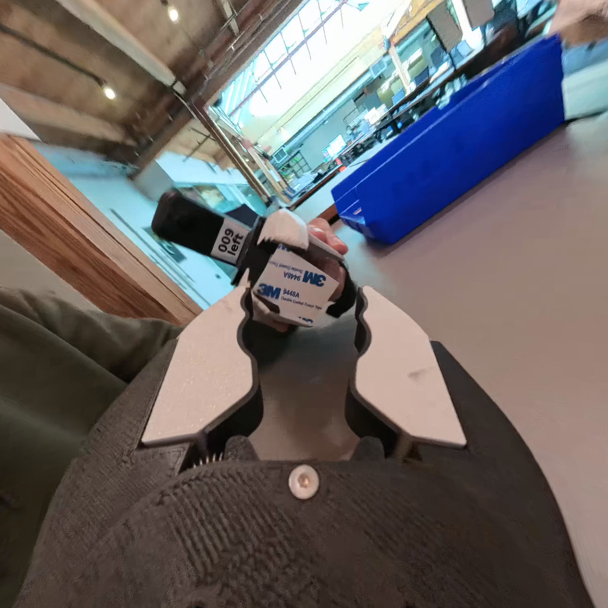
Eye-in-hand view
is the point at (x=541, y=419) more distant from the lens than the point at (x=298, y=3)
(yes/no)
no
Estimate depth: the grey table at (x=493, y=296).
roughly 7.5 inches
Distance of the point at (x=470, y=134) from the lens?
roughly 12.7 inches
